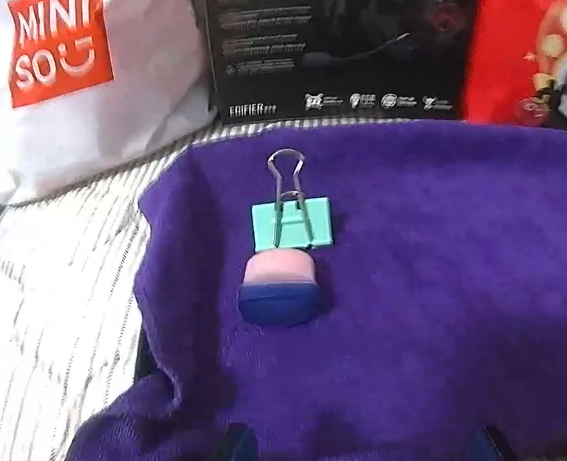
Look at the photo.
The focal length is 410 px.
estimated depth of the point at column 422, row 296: 18.9 cm
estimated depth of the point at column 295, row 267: 18.9 cm
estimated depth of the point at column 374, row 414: 14.8 cm
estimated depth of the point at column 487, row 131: 25.0 cm
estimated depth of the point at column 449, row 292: 18.8 cm
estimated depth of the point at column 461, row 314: 17.8 cm
